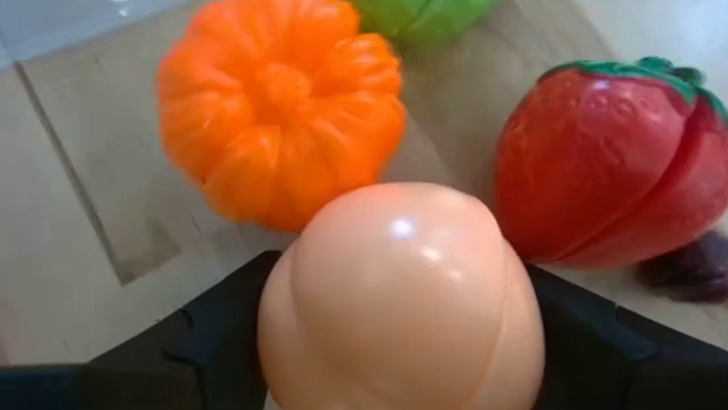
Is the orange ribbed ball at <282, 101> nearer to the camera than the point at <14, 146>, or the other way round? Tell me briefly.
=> The orange ribbed ball at <282, 101> is nearer the lens.
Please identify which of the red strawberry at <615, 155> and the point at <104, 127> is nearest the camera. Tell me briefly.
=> The red strawberry at <615, 155> sits closer.
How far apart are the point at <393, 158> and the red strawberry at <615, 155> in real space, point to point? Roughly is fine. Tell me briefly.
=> That's roughly 2 inches.
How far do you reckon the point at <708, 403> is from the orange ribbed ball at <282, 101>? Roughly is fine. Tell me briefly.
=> It's about 3 inches.
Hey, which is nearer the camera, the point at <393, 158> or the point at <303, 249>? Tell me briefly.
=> The closer one is the point at <303, 249>.
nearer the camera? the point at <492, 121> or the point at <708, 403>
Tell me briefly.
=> The point at <708, 403> is nearer the lens.
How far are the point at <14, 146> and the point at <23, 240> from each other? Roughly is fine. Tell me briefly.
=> Somewhere around 1 inch.
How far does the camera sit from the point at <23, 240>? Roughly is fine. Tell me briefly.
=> About 4 inches.
